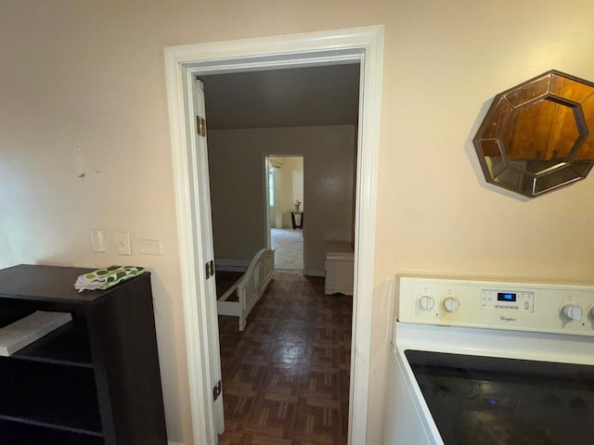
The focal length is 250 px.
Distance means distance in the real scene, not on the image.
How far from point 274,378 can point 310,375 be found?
0.92ft

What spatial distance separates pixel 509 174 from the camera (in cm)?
94

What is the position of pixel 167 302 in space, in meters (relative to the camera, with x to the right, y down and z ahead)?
(-0.65, 0.40, 1.27)

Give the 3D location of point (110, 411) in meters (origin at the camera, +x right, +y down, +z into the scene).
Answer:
(-0.76, 0.78, 1.04)

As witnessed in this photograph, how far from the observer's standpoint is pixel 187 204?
1.16 meters

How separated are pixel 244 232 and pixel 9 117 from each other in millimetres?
3452

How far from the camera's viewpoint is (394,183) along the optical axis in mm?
1019

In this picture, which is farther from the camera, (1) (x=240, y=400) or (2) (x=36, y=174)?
(1) (x=240, y=400)

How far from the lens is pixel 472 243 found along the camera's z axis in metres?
1.02

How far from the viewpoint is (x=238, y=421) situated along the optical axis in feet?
5.28

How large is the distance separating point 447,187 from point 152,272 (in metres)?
1.38

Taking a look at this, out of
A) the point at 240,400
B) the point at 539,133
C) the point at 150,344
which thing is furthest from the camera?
the point at 240,400

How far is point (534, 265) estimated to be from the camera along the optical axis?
99cm

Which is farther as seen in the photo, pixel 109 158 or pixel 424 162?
pixel 109 158

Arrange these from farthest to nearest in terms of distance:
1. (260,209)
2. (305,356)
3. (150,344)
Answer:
1. (260,209)
2. (305,356)
3. (150,344)

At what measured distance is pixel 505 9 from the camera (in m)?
0.86

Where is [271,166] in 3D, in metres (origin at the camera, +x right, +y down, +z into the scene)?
(-0.81, -1.79, 8.08)

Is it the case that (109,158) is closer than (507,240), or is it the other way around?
(507,240)

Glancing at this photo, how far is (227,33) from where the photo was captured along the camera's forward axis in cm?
102

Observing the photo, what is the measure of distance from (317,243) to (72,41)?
3.61m

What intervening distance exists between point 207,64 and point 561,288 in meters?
1.62

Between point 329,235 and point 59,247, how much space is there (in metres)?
3.40

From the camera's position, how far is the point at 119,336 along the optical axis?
1.09m
